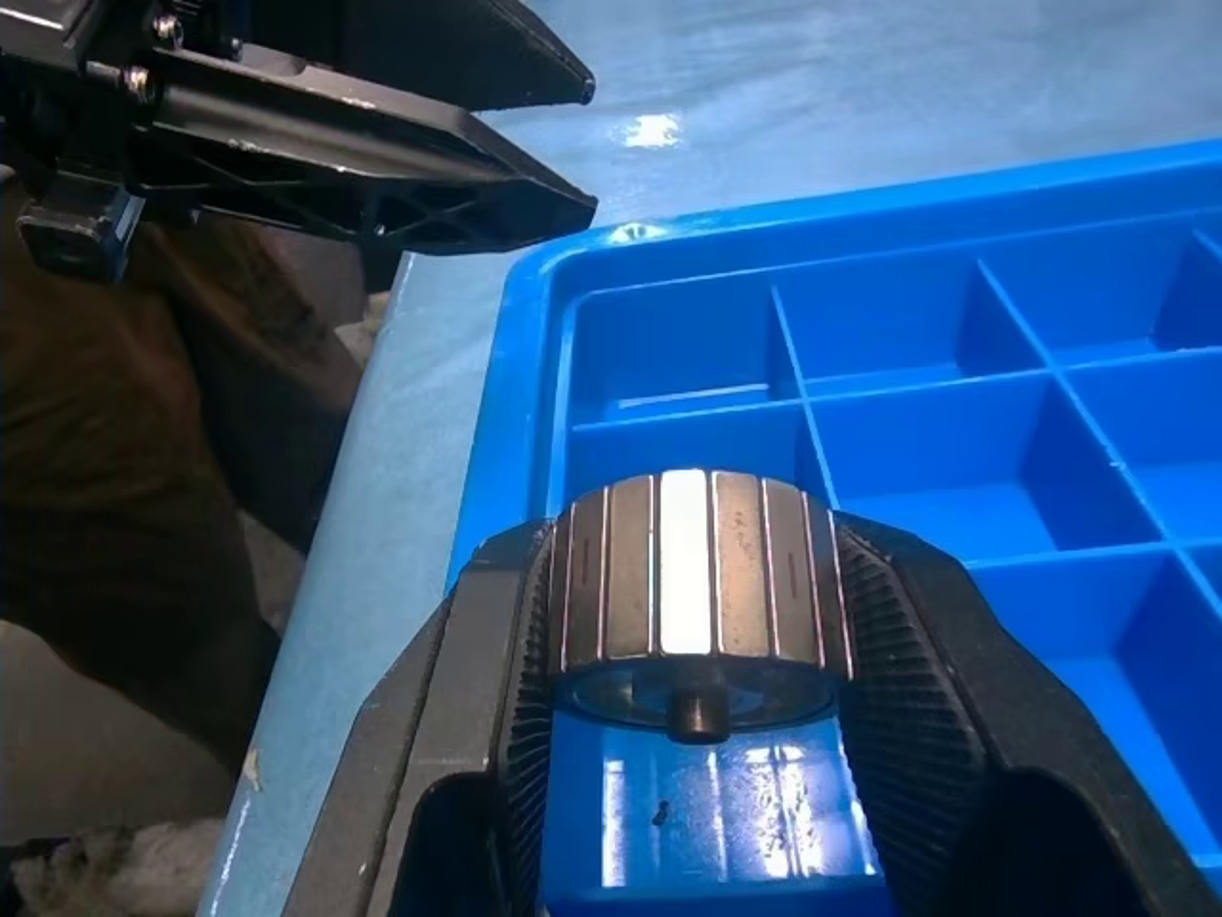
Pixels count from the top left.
the depth at the roller in cm? Tell me briefly.
Approximately 7.6 cm.
In the real world, how wide is the roller in cm? Tell me briefly.
Probably around 3.2 cm.
